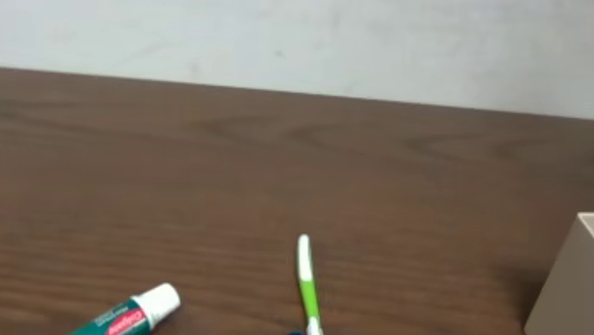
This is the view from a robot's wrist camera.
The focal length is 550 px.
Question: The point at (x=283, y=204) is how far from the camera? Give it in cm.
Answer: approx. 43.3 cm

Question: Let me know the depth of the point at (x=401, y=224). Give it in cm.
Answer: approx. 42.6 cm

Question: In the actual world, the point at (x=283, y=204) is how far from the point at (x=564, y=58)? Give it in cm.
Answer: approx. 38.9 cm

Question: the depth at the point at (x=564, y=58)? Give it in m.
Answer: approx. 0.608 m

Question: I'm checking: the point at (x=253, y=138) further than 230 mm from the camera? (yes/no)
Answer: yes

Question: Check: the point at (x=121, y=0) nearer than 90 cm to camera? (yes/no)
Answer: yes

